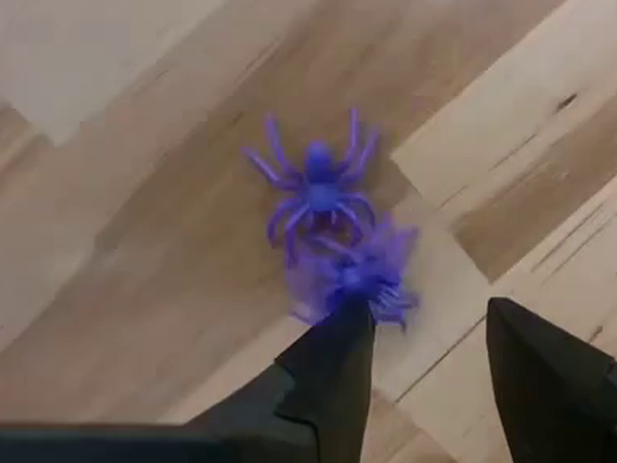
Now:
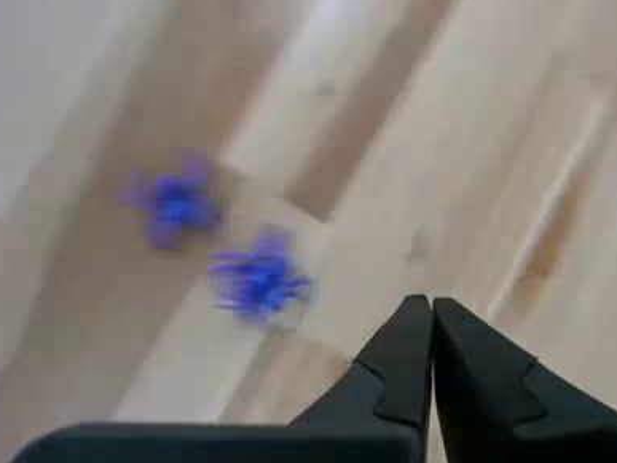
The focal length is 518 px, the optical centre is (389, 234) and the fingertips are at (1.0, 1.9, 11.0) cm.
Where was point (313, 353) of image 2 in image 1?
[407, 438]
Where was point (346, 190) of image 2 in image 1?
[531, 251]
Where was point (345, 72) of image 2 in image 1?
[607, 81]
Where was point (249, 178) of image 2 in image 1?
[419, 193]
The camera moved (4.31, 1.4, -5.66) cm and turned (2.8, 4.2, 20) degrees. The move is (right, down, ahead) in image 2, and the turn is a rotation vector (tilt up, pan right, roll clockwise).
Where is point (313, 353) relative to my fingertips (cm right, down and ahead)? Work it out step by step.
Match in image 1: (407, 438)
Lens distortion: small
With the camera's turn undone = (407, 438) rotated by (-2.8, -4.2, -20) degrees = (444, 454)
Disparity in x = 444 − 313 = 131 px
Pixels from centre = 444 − 389 = 55 px
Depth = (focal length × move right − pixels from centre × move ahead) ÷ disparity = (518 × 4.31 − 55 × (-5.66)) ÷ 131 = (2232.58 − (-311.3)) ÷ 131 = 2543.88 ÷ 131 = 19.4 cm
Right of the camera = (x − centre x) × depth ÷ focal length = (313 − 389) × 19.4 ÷ 518 = -2.8 cm
Down from the camera = (y − centre y) × depth ÷ focal length = (353 − 234) × 19.4 ÷ 518 = 4.5 cm
Offset = (right, down, depth) − fingertips = (-2.8, 4.5, 19.4) − (1.0, 1.9, 11.0) = (-3.8, 2.6, 8.4) cm
Between the fingers? no
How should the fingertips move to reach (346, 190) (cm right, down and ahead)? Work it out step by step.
Match in image 1: (531, 251)
Lens distortion: small
With the camera's turn undone = (531, 251) rotated by (-2.8, -4.2, -20) degrees = (493, 233)
Disparity in x = 493 − 346 = 147 px
Pixels from centre = 493 − 389 = 104 px
Depth = (focal length × move right − pixels from centre × move ahead) ÷ disparity = (518 × 4.31 − 104 × (-5.66)) ÷ 147 = (2232.58 − (-588.64)) ÷ 147 = 2821.22 ÷ 147 = 19.2 cm
Right of the camera = (x − centre x) × depth ÷ focal length = (346 − 389) × 19.2 ÷ 518 = -1.6 cm
Down from the camera = (y − centre y) × depth ÷ focal length = (190 − 234) × 19.2 ÷ 518 = -1.6 cm
Offset = (right, down, depth) − fingertips = (-1.6, -1.6, 19.2) − (1.0, 1.9, 11.0) = (-2.6, -3.5, 8.2) cm
Between the fingers? no
